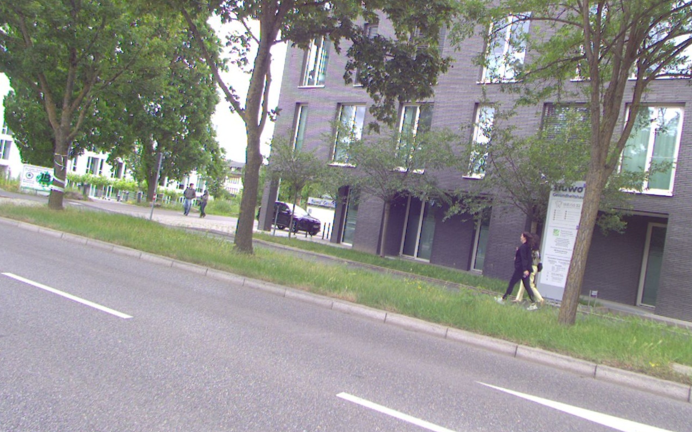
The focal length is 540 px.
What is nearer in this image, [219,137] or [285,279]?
[285,279]

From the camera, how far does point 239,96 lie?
12509 mm

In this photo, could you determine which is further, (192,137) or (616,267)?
(192,137)

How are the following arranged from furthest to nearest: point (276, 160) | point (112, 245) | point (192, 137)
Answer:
point (192, 137) > point (276, 160) > point (112, 245)

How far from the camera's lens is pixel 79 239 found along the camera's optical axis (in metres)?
12.8

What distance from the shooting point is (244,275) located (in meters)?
9.92

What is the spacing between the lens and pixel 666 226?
54.3ft

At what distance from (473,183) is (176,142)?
2740 centimetres

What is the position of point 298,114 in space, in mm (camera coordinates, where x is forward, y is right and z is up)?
(26347, -2232, 4717)

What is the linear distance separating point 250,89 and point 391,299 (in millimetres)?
5999

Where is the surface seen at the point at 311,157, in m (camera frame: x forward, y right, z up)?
(21.33, -1.29, 2.21)

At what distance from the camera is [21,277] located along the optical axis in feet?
26.5

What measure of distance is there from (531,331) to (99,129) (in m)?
35.9

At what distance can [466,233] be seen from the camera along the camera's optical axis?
20983mm

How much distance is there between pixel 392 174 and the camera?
1929 centimetres

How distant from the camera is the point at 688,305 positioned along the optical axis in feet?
47.5

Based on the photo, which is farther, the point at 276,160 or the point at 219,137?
the point at 219,137

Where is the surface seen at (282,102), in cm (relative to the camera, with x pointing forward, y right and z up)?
(2691, -306, 534)

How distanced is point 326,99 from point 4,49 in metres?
12.2

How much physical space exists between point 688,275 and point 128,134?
106 ft

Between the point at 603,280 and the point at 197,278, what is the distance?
13.5 metres

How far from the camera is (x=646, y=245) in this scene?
16815 millimetres

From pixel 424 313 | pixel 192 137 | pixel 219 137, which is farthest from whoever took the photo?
pixel 219 137
